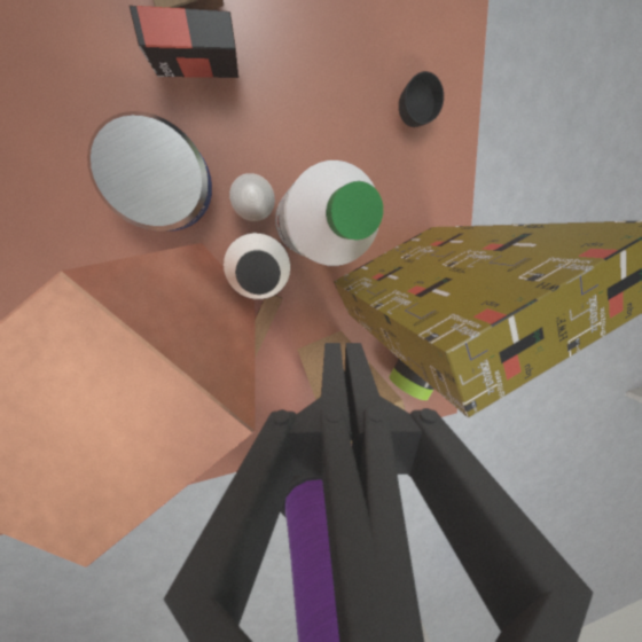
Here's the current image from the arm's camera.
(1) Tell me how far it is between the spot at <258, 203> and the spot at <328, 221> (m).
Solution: approximately 0.107 m
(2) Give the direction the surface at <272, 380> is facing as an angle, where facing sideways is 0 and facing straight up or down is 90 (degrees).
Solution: approximately 90 deg
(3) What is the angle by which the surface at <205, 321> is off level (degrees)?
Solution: approximately 90 deg
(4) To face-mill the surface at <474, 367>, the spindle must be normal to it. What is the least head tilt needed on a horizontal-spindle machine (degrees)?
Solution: approximately 90 deg
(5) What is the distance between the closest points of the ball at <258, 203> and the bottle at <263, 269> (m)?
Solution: approximately 0.011 m
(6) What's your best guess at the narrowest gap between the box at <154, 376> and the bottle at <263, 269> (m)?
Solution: approximately 0.006 m
